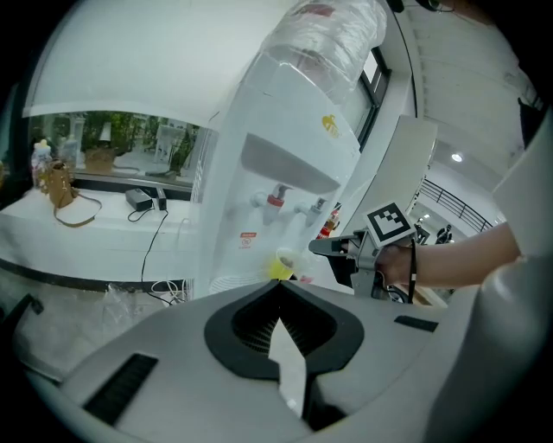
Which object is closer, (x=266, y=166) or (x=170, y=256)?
(x=266, y=166)

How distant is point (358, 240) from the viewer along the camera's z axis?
0.676ft

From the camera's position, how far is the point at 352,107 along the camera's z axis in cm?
93.3

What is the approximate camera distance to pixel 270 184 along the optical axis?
223 millimetres

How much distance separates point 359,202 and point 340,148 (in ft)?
4.155

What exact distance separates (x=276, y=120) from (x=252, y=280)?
33.4cm

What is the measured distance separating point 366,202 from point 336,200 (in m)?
1.169

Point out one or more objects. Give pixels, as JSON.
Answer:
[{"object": "water dispenser", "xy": [259, 216]}]

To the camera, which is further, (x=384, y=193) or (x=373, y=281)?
(x=384, y=193)

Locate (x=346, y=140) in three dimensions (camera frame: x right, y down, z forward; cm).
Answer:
(13.1, -15.3, 21.0)

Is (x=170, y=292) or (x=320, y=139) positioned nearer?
(x=320, y=139)

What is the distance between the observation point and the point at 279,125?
139 mm

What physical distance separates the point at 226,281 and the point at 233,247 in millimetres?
93

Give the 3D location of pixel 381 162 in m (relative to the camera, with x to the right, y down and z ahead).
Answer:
(1.074, -0.603, 1.071)

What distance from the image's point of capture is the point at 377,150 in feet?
3.596

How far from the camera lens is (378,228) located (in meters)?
0.165

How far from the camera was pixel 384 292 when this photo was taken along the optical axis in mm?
161

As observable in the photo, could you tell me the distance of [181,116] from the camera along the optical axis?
45.5 cm
